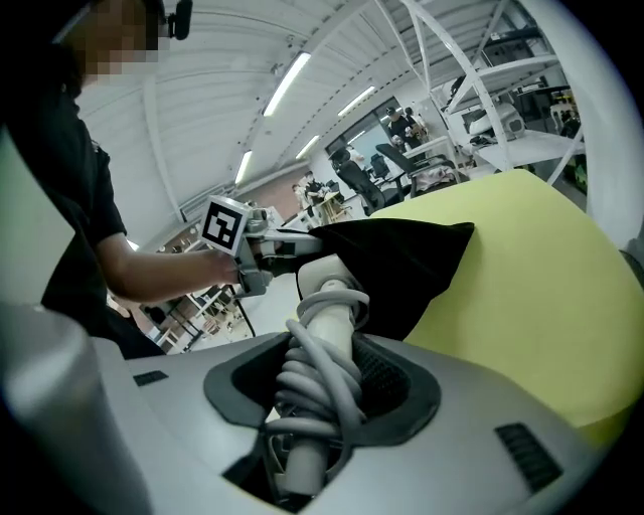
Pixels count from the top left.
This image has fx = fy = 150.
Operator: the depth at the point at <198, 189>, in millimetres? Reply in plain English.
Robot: The point at <198, 189> appears at a camera distance of 3043 mm.
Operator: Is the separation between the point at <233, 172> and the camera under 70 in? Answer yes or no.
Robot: no
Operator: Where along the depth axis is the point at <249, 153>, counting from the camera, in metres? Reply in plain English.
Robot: From the viewpoint of this photo, the point at <249, 153> is 2.718 m away.
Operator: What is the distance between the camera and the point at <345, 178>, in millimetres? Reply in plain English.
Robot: The depth of the point at <345, 178> is 1546 mm.
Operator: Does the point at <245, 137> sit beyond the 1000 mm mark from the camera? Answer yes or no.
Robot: yes
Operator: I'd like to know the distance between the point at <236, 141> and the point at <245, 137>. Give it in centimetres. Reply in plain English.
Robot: Going straight from the point at <236, 141> to the point at <245, 137> covers 20.3 cm.
